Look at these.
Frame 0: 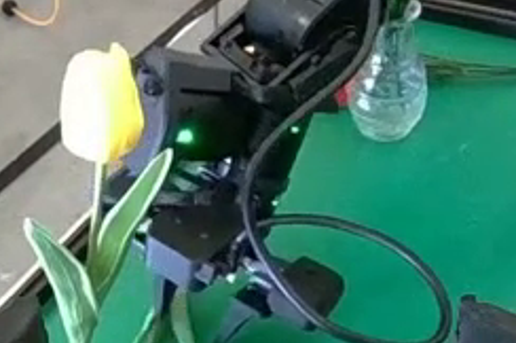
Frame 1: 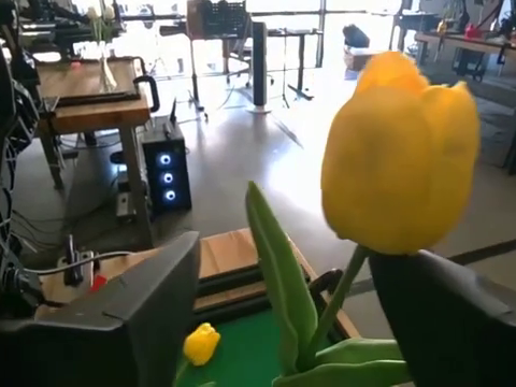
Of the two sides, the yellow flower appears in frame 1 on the right.
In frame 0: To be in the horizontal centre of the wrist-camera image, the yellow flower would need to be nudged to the right.
